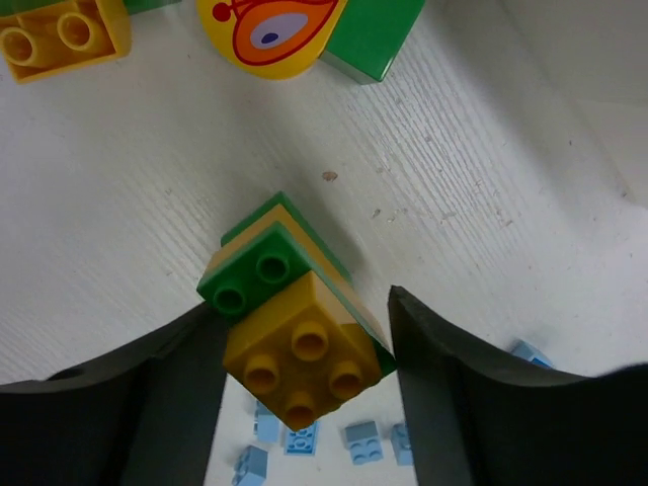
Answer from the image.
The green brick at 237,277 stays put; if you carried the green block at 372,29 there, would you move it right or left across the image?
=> Left.
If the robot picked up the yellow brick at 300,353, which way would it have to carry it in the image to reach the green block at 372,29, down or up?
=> Up.
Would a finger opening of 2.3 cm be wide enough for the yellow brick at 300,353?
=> No.
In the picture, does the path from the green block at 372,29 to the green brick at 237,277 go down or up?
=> Down.
